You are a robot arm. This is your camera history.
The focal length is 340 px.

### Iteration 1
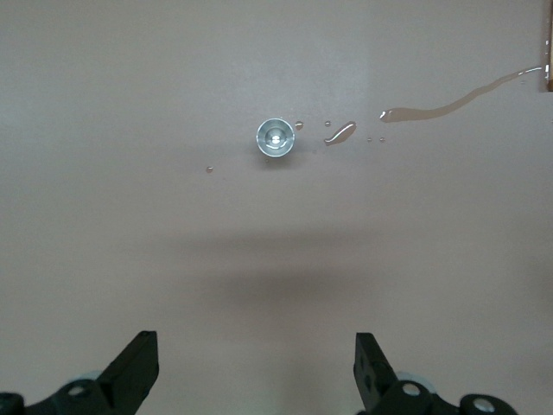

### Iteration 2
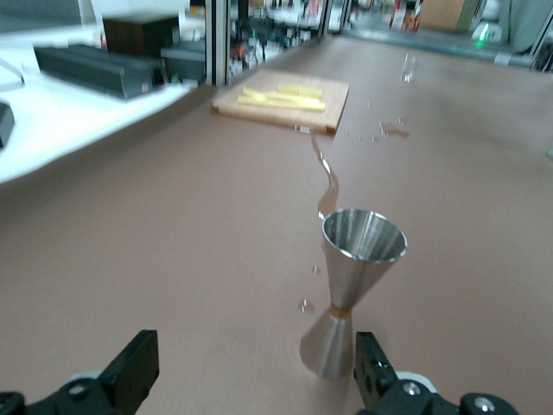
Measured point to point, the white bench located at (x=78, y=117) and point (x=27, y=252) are 339mm apart.

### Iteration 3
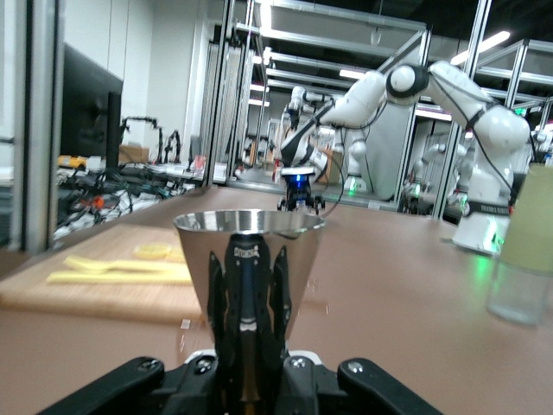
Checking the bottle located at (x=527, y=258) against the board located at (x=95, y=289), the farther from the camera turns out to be the bottle.
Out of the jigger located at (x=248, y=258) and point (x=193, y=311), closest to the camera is the jigger located at (x=248, y=258).
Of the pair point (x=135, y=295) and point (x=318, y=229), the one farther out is point (x=135, y=295).

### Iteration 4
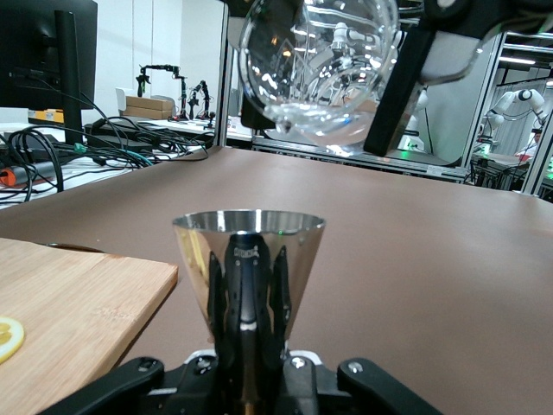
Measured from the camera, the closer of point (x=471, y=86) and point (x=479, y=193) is point (x=479, y=193).
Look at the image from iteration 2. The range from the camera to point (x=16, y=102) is 577mm.
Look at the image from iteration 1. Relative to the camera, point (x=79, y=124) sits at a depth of 531mm.
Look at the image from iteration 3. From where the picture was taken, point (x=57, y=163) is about 475mm away.
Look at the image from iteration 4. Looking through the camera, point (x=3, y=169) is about 561mm away.
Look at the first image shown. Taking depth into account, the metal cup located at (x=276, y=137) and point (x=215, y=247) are 209mm apart.
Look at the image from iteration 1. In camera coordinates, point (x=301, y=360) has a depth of 597mm.
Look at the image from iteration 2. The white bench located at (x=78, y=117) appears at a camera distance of 554mm.
